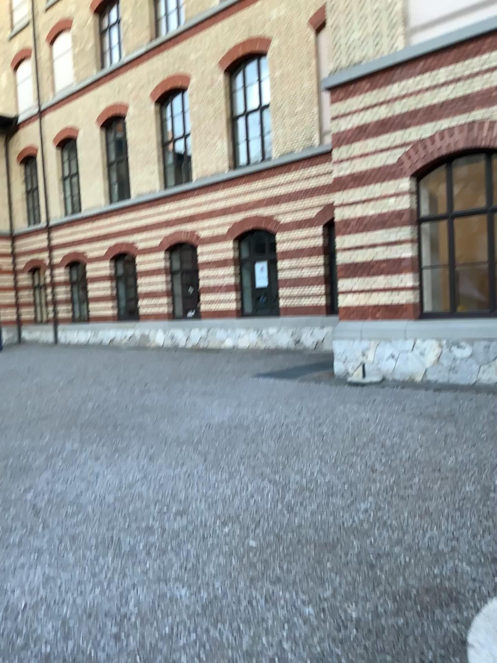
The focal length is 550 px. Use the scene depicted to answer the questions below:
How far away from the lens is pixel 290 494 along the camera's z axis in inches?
166

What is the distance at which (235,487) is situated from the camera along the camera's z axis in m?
4.44

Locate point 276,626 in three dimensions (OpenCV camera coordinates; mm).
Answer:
(139, 1419, 2584)

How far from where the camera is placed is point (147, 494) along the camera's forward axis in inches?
172

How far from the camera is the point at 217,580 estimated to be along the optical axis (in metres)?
3.03

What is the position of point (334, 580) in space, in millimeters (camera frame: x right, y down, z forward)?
(465, 1373, 2955)

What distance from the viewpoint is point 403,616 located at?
102 inches

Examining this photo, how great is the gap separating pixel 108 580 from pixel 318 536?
1.30 metres

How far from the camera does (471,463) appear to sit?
4516 millimetres

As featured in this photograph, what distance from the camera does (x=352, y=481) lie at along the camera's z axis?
14.4 feet

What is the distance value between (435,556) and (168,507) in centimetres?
191

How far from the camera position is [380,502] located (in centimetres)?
394

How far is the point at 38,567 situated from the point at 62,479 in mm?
1554

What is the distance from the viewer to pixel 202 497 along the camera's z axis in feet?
14.0

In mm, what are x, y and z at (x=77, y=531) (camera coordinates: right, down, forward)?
(-1161, 1413, 3764)
